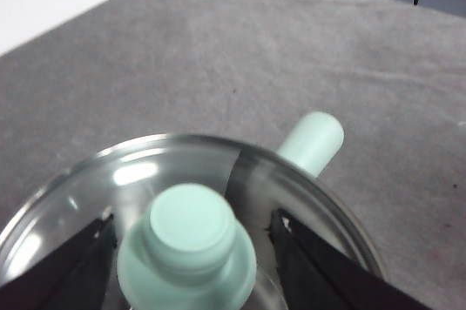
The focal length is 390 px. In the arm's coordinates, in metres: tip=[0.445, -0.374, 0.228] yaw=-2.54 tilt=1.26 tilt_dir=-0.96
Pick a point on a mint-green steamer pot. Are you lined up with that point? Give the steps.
Mint-green steamer pot: pixel (120, 180)
Going straight down, the gripper lands at: (197, 230)
Offset right in the image ≈ -0.042 m
Offset up in the image ≈ 0.069 m
Image right, in the arm's axes = (cos(yaw), sin(yaw)) = (cos(-2.54), sin(-2.54)) = (-0.824, -0.566)
Image up, in the arm's axes = (-sin(yaw), cos(yaw)) = (0.566, -0.824)
Move = offset right * image right + offset up * image up = -0.042 * (-0.824, -0.566) + 0.069 * (0.566, -0.824) = (0.074, -0.033) m
Goal = tip + move = (0.445, -0.374) + (0.074, -0.033) = (0.519, -0.407) m
Distance to move = sqrt(0.074^2 + (-0.033)^2) = 0.081 m
Lined up (within 0.02 m)? 0.081 >= 0.02, so no
